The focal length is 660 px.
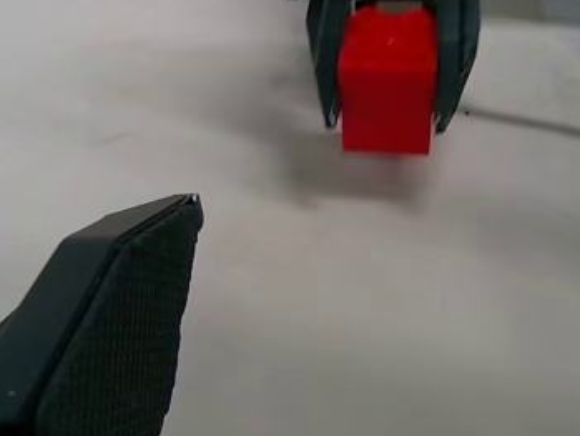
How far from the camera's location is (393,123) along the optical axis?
22.4cm

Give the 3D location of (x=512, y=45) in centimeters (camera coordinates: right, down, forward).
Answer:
(10.6, -8.2, 29.8)

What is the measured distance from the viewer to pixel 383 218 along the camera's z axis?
224mm

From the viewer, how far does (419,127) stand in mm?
222

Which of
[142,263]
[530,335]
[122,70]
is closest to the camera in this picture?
[142,263]

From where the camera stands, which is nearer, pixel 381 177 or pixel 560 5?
pixel 381 177

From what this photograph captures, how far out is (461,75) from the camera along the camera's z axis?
0.21 metres

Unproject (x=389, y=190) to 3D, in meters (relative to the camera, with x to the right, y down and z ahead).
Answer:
(0.036, -0.010, 0.233)

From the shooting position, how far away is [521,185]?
22.8cm

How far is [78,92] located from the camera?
0.30 metres

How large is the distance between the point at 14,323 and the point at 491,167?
0.20 metres

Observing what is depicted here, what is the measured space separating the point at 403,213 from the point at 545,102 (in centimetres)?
9.1

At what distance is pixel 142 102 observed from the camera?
11.36 inches

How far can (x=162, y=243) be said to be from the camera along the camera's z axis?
3.51 inches

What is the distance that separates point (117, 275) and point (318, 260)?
141mm

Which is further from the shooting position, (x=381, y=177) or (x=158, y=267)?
(x=381, y=177)

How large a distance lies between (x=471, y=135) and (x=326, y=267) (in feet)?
0.28

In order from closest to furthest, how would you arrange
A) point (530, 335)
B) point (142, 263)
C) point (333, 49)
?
point (142, 263)
point (530, 335)
point (333, 49)

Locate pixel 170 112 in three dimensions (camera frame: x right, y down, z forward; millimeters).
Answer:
(-49, -45, 281)

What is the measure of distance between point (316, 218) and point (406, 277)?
4.0 centimetres

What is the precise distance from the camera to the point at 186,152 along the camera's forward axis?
261mm

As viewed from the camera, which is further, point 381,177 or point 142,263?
point 381,177

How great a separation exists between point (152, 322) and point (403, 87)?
150 millimetres
